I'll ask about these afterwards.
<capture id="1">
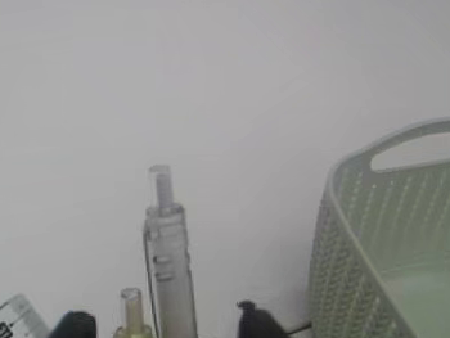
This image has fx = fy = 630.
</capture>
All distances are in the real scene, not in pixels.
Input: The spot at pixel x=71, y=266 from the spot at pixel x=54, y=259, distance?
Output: 1.1 centimeters
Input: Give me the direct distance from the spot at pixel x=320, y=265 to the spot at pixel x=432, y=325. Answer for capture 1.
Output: 9.4 centimeters
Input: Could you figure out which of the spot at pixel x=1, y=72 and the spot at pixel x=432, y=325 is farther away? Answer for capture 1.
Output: the spot at pixel x=1, y=72
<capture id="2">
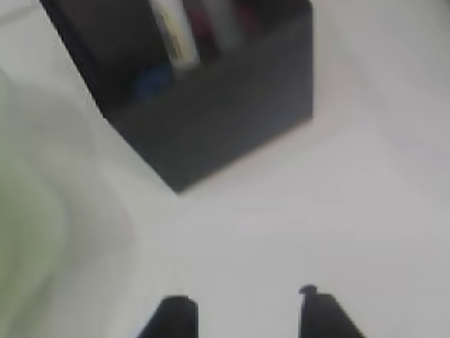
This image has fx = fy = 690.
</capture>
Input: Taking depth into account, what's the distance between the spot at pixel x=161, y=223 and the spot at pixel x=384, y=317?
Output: 10.2 centimeters
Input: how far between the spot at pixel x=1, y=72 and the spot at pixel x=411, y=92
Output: 17.3 centimeters
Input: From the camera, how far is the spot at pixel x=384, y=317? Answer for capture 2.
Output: 28.1 centimeters
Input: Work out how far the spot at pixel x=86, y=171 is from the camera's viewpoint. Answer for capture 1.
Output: 39.4 centimeters
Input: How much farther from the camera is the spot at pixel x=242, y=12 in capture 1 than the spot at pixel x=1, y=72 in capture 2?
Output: 30.9 centimeters
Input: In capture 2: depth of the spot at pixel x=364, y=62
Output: 31.0 centimeters
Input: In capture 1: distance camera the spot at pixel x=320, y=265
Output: 29.4 centimeters
